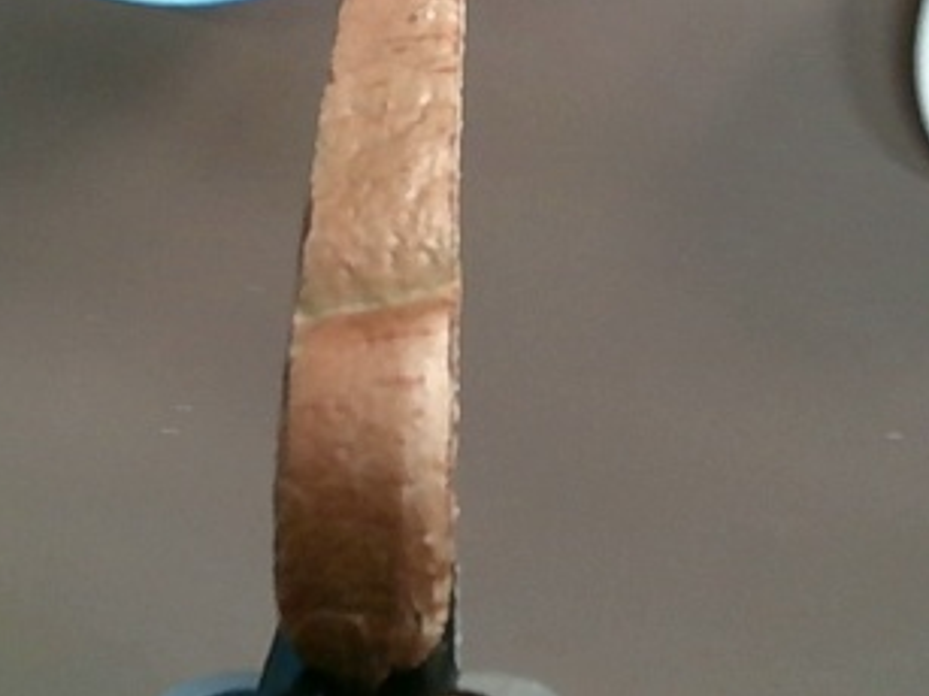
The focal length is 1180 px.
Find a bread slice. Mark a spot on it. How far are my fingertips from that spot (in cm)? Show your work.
Where the fingertips would meet: pixel (372, 625), depth ≈ 16.4 cm
Bread slice: pixel (364, 470), depth ≈ 12.0 cm
Ahead = object depth - fingertip depth = 12.0 - 16.4 = -4.4 cm
Right of the fingertips ≈ 0.2 cm
Down from the fingertips ≈ -3.3 cm
Distance = sqrt(ahead^2 + right^2 + down^2) = sqrt((-4.4)^2 + 0.2^2 + (-3.3)^2) = 5.5 cm
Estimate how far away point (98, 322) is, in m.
0.522
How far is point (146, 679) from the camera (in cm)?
63.0
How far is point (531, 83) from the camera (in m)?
0.479
